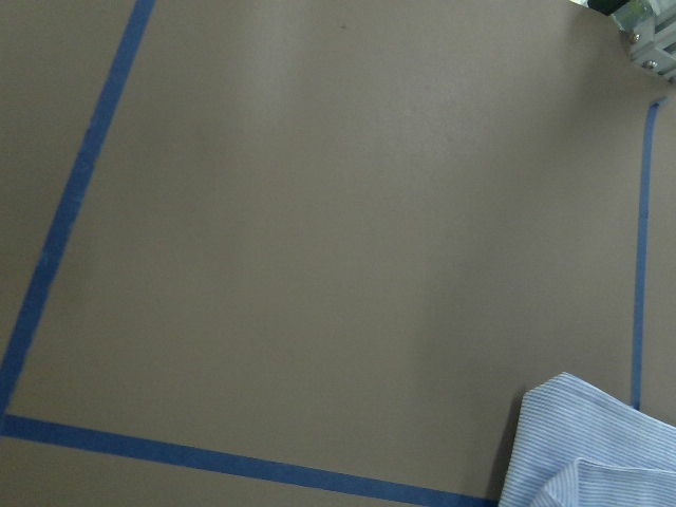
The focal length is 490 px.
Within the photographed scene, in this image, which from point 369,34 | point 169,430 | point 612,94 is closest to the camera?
point 169,430

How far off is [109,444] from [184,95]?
0.642ft

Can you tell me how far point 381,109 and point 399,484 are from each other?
239 mm

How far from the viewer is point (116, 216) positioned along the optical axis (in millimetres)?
266

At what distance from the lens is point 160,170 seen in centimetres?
27.8

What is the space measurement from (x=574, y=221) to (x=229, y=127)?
0.260 metres

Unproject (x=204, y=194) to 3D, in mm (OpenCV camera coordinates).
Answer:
(-77, -36, 284)

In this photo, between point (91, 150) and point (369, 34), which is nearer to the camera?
point (91, 150)

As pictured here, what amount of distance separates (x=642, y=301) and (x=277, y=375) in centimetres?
28.7

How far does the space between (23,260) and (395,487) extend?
238 millimetres

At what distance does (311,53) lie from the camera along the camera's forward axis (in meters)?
0.323

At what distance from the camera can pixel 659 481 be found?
1.148 ft

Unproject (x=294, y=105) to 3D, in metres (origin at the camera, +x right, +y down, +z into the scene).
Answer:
(-0.028, -0.096, 0.313)

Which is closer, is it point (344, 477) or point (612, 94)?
point (344, 477)

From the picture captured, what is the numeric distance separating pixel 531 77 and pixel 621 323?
7.89 inches

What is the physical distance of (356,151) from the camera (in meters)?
0.321

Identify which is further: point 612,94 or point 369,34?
point 612,94

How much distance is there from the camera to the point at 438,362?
313 mm

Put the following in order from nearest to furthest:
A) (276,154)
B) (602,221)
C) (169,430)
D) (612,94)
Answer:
(169,430)
(276,154)
(602,221)
(612,94)

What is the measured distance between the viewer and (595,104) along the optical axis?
0.402 metres

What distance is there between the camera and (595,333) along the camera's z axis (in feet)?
1.169

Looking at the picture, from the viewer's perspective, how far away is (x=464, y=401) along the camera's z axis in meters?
0.314

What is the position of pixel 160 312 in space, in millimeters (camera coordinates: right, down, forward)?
(-96, 30, 264)
